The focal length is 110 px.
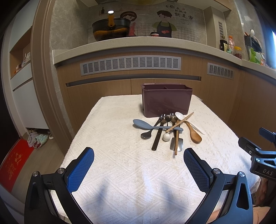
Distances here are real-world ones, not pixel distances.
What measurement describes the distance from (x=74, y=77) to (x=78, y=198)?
62.2 cm

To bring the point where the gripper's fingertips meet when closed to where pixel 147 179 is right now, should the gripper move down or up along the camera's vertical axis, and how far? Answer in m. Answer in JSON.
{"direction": "down", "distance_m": 0.082}

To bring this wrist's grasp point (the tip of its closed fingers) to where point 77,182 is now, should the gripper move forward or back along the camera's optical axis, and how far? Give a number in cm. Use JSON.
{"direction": "back", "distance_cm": 6.4}

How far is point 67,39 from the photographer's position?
0.51 metres

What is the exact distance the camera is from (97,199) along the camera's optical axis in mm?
132

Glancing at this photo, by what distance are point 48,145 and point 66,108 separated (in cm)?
76.7

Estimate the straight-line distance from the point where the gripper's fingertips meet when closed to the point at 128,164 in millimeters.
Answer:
101

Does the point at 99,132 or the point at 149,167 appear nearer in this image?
the point at 149,167

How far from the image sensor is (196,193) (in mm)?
133

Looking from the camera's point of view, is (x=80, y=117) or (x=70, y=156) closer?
(x=70, y=156)

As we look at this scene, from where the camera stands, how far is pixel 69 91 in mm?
573

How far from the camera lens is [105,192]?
5.81 inches

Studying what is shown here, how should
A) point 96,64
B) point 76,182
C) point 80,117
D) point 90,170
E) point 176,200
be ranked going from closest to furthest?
point 76,182 → point 176,200 → point 90,170 → point 96,64 → point 80,117

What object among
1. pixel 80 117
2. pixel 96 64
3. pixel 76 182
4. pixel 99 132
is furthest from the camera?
pixel 80 117

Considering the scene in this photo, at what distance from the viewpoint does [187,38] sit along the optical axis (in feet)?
2.68

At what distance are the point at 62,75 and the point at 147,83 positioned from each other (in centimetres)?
54.7

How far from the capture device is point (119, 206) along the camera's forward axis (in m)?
0.13

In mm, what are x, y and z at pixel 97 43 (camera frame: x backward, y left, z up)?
(-420, 211, 378)

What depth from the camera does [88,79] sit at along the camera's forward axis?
1.788 ft

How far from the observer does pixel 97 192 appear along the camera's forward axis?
0.478 feet

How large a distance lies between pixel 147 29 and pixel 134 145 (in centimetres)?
109.9

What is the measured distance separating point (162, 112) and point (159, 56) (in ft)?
1.07

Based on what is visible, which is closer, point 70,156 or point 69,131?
point 70,156

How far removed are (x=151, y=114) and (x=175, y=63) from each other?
34.6cm

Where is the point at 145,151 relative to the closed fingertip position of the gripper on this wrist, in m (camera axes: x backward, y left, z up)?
(-0.107, -0.018, -0.045)

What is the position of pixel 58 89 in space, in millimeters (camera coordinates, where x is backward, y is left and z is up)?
(-547, 525, 181)

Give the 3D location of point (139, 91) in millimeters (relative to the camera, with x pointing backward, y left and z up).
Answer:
(-581, -12, 139)
